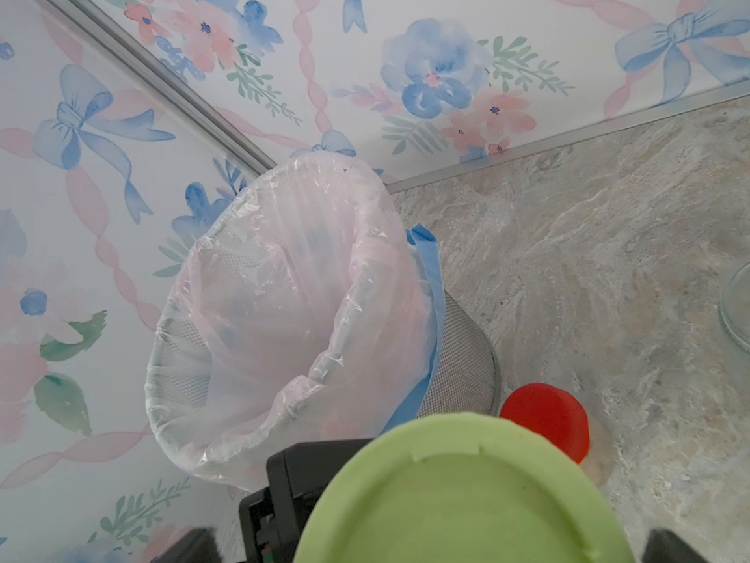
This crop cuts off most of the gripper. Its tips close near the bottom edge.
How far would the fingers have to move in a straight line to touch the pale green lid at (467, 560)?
8 millimetres

